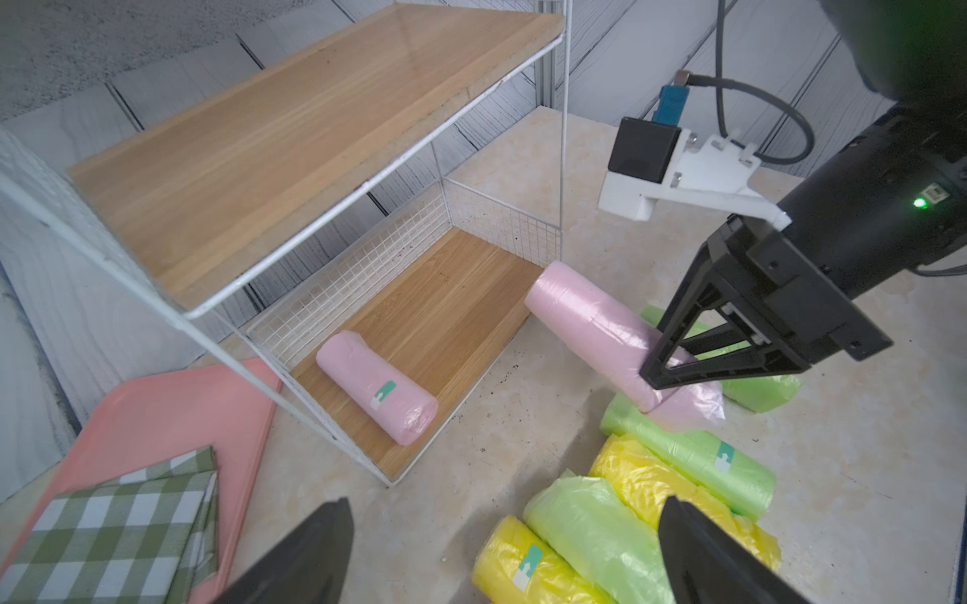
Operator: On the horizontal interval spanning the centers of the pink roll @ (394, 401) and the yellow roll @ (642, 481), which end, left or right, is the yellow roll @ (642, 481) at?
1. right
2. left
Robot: 1
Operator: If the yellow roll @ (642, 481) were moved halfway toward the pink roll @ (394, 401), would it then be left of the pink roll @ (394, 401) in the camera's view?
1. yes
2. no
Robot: 2
